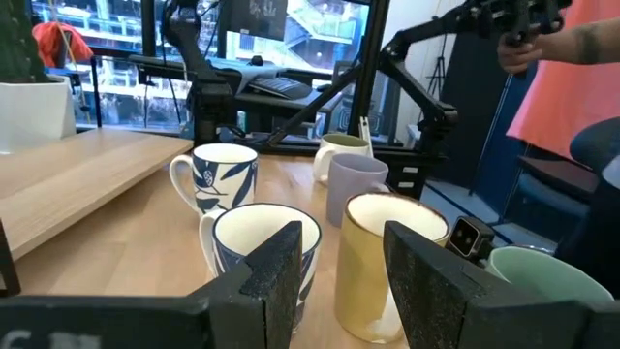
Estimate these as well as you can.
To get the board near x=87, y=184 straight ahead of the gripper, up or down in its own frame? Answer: down
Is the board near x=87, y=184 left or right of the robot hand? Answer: left
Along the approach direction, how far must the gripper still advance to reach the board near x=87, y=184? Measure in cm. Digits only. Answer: 27.9
